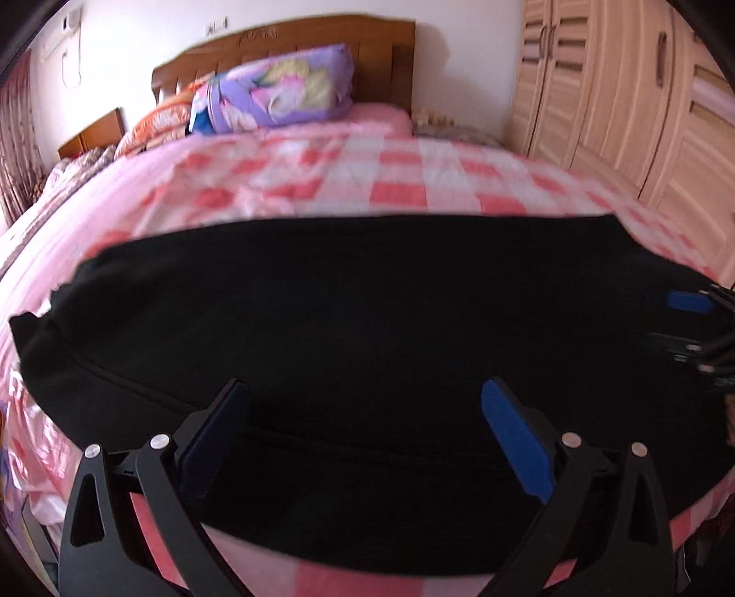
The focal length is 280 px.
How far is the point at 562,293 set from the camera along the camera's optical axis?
18.2cm

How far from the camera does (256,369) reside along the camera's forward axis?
14.4 centimetres

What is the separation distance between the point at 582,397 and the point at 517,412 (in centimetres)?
9.1

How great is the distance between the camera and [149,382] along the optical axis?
13.2 centimetres

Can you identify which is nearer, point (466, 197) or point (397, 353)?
point (397, 353)

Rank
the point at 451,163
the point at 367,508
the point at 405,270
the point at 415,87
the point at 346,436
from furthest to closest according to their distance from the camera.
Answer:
the point at 415,87, the point at 451,163, the point at 405,270, the point at 346,436, the point at 367,508

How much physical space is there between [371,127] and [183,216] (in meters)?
0.845

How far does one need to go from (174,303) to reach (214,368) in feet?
0.242

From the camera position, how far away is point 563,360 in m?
0.146

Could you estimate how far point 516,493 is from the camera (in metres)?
0.097

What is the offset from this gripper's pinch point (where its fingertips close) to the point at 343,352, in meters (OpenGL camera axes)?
(-0.012, 0.008, -0.022)

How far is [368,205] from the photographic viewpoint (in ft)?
0.867

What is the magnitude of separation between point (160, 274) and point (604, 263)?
16.27 inches

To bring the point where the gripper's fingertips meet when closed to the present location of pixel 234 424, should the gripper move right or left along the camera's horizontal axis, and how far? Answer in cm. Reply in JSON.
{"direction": "left", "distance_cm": 5.4}

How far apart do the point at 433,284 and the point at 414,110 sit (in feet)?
5.450

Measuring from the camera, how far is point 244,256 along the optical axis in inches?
8.16

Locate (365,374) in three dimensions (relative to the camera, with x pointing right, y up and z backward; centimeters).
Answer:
(0.0, -3.7, -14.4)

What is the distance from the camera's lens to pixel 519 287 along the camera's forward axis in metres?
0.186

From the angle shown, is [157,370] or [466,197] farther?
[466,197]

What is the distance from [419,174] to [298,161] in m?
0.173

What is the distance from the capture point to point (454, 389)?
0.138 meters

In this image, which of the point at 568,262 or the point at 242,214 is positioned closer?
the point at 568,262

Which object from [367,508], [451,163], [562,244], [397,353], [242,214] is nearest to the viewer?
[367,508]

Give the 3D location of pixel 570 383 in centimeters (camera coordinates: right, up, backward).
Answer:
(12.5, -4.9, -13.5)

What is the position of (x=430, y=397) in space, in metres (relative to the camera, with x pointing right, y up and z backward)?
(0.032, -0.047, -0.135)

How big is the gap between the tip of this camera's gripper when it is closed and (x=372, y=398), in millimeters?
14

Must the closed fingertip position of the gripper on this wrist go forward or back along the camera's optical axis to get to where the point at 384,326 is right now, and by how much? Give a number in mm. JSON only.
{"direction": "forward", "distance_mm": 34}
